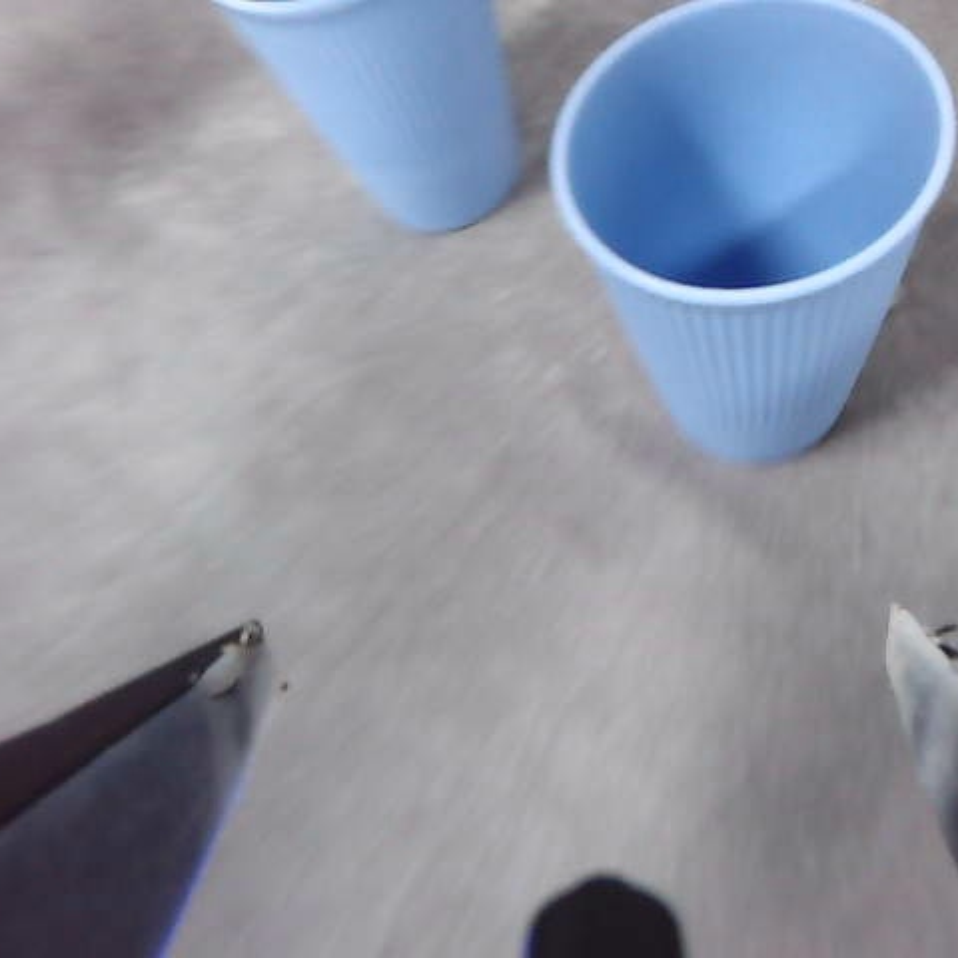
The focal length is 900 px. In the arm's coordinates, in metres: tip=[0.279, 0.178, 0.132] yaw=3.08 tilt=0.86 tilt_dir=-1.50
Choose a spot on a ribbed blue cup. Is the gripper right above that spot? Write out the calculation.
Ribbed blue cup: at (749, 160)
Spot straight below the gripper: (650, 781)
Error right in the picture ≈ 0.034 m
Error up in the picture ≈ 0.146 m
Picture right, in the arm's axes = (cos(yaw), sin(yaw)) = (cos(3.08), sin(3.08)) = (-0.998, 0.062)
Picture up, in the arm's axes = (-sin(yaw), cos(yaw)) = (-0.062, -0.998)
Move = error right × picture right + error up × picture up = 0.034 × (-0.998, 0.062) + 0.146 × (-0.062, -0.998) = (-0.043, -0.144) m
Target = tip + move = (0.279, 0.178) + (-0.043, -0.144) = (0.236, 0.034) m
Length of the move = √((-0.043)² + (-0.144)²) = 0.150 m
Lined up (within 0.02 m)? 0.150 ≥ 0.02, so no
